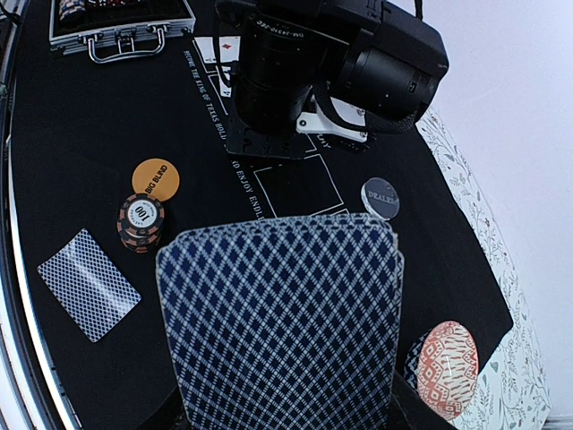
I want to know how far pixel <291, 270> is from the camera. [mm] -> about 61 mm
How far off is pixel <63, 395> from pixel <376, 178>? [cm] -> about 43.3 cm
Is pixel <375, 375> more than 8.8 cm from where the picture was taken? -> no
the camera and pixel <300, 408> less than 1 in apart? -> no
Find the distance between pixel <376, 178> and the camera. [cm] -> about 40.5 cm
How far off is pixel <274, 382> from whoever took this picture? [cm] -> about 6.2 cm
